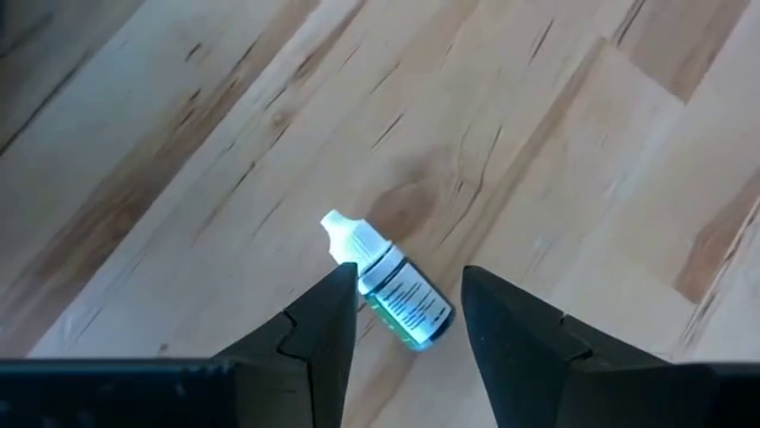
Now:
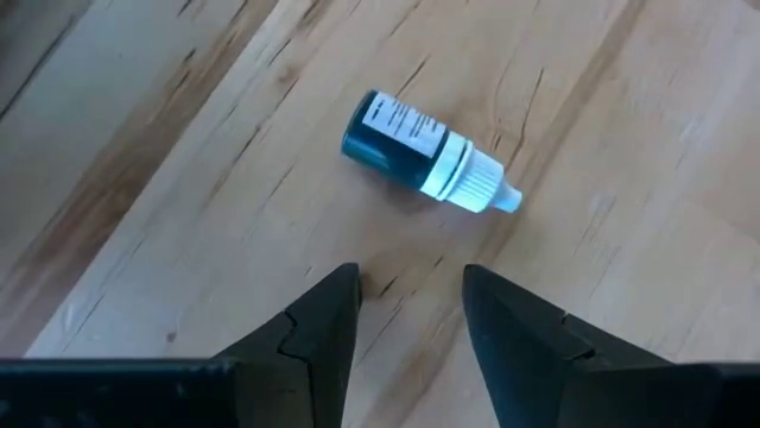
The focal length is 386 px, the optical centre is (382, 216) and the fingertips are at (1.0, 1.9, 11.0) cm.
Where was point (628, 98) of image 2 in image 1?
[568, 154]
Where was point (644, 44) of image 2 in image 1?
[582, 112]
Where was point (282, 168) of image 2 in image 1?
[272, 201]
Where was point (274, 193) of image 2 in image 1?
[265, 222]
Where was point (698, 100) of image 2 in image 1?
[622, 160]
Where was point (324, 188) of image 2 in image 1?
[310, 219]
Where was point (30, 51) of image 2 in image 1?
[48, 82]
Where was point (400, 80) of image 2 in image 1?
[380, 129]
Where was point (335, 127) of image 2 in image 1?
[322, 167]
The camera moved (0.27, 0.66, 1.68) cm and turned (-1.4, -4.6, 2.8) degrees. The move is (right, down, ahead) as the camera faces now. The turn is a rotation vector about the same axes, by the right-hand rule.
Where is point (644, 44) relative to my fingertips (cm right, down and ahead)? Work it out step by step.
Match in image 1: (582, 112)
Lens distortion: small
Without the rotation = (582, 112) rotated by (1.4, 4.6, -2.8) degrees = (619, 86)
Disparity in y = 86 − 44 = 42 px
Pixels from centre = 86 − 216 = -130 px
Depth = (focal length × move down − pixels from centre × move ahead) / disparity = (386 × 0.66 − (-130) × 1.68) / 42 = (254.76 − (-218.4)) / 42 = 473.16 / 42 = 11.3 cm
Right of the camera = (x − centre x) × depth / focal length = (644 − 382) × 11.3 / 386 = 7.7 cm
Down from the camera = (y − centre y) × depth / focal length = (44 − 216) × 11.3 / 386 = -5.0 cm
From the fingertips = (right, down, depth) − fingertips = (7.7, -5.0, 11.3) − (1.0, 1.9, 11.0) = (6.7, -6.9, 0.3) cm
Would closing now pinch that exact spot? no
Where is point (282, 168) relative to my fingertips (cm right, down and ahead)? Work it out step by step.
Match in image 1: (272, 201)
Lens distortion: small
Without the rotation = (272, 201) rotated by (1.4, 4.6, -2.8) degrees = (304, 196)
Disparity in y = 196 − 168 = 28 px
Pixels from centre = 196 − 216 = -20 px
Depth = (focal length × move down − pixels from centre × move ahead) / disparity = (386 × 0.66 − (-20) × 1.68) / 28 = (254.76 − (-33.6)) / 28 = 288.36 / 28 = 10.3 cm
Right of the camera = (x − centre x) × depth / focal length = (282 − 382) × 10.3 / 386 = -2.7 cm
Down from the camera = (y − centre y) × depth / focal length = (168 − 216) × 10.3 / 386 = -1.3 cm
From the fingertips = (right, down, depth) − fingertips = (-2.7, -1.3, 10.3) − (1.0, 1.9, 11.0) = (-3.7, -3.2, -0.7) cm
Would closing now pinch that exact spot? no
